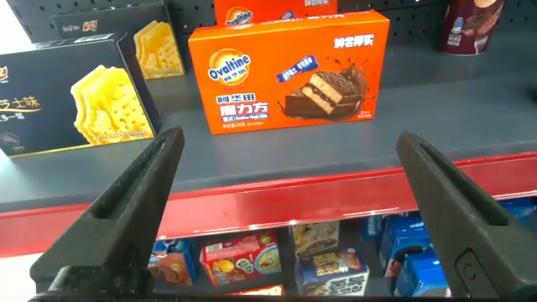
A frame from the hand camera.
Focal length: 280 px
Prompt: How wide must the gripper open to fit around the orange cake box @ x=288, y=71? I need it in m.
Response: 0.098m

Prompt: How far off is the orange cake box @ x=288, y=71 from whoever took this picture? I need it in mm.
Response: 249mm

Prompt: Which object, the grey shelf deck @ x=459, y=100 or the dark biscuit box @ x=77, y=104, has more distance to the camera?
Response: the grey shelf deck

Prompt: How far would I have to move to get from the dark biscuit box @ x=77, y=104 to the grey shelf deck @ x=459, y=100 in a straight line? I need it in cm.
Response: 40.0cm

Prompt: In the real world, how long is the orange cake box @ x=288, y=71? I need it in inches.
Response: 6.6in

